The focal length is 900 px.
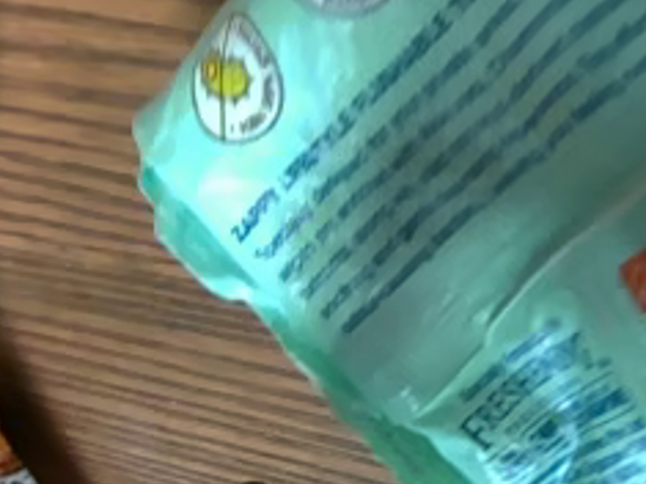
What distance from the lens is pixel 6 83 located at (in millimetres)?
145

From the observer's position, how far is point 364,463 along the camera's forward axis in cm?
14.8

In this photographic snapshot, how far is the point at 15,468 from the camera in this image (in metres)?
0.169

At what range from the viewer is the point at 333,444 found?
0.491ft

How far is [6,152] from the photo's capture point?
0.501 ft

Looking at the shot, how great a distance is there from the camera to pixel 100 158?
144mm

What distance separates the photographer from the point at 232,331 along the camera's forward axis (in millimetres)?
148

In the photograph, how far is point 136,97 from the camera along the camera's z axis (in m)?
0.134

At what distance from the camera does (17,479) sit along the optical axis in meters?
0.169
